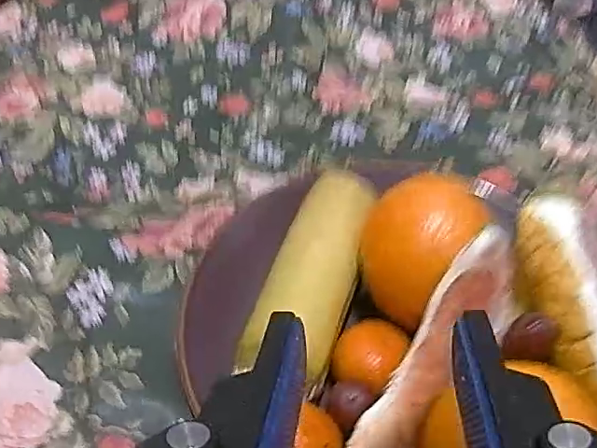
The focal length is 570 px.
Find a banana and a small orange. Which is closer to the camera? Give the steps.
Banana: at (312, 279), depth ~ 22.4 cm
Small orange: at (316, 439), depth ~ 17.2 cm
Depths: 17.2 < 22.4
Closer: small orange
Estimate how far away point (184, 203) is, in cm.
32.4
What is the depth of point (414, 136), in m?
0.413
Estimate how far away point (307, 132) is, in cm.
41.8
